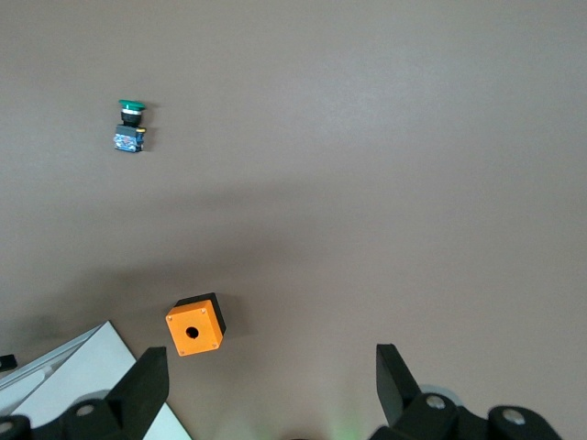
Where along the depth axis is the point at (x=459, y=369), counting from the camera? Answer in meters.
0.668 meters
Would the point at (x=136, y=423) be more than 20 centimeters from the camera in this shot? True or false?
False
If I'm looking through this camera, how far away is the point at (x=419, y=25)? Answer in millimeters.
537 millimeters
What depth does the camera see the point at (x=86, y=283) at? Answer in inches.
25.5 inches
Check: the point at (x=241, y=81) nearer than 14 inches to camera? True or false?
False
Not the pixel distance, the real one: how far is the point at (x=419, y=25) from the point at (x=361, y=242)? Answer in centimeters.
35.4 centimeters
